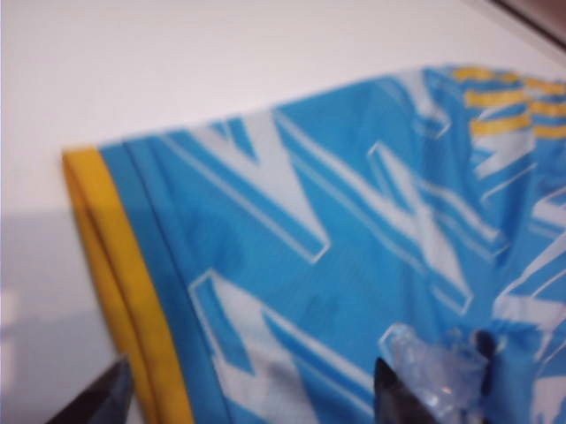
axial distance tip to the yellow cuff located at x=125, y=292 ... 4.4 centimeters.
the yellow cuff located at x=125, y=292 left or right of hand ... Left.
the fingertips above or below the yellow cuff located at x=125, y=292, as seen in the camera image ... Below.
